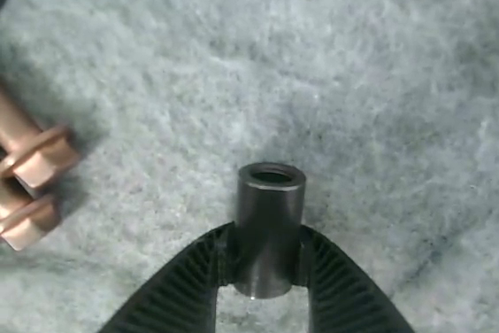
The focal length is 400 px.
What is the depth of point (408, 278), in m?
0.13
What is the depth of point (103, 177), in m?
0.12
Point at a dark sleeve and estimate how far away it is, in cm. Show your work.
Location: (268, 211)
Edges: (268, 298), (270, 162)
Span in the image = √((270 - 268)² + (298 - 162)²) = 136 px
True span ≈ 3.7 cm
Distance from the camera = focal length × true span / span in the image = 400 × 3.7 / 136 = 10.9 cm
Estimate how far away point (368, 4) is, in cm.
10.2
